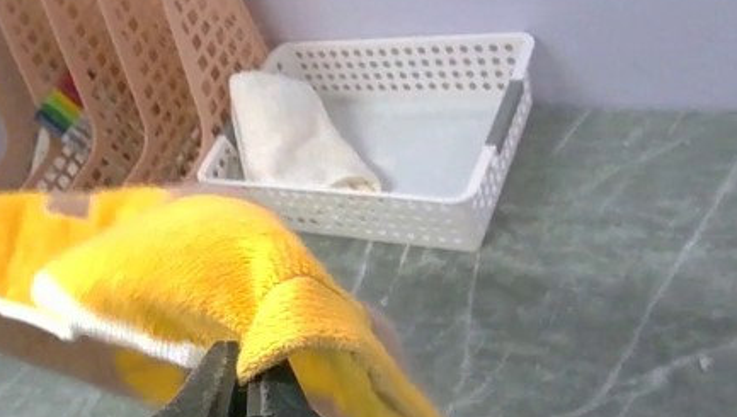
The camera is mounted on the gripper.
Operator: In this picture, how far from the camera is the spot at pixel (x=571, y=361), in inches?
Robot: 23.0 in
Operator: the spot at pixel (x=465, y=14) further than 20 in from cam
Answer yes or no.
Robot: Yes
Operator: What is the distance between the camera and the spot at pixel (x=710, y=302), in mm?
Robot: 584 mm
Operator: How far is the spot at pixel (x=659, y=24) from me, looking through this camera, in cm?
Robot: 66.9 cm
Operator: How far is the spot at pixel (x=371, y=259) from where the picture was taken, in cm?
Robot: 71.2 cm
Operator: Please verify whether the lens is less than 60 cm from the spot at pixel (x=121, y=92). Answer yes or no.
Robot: No
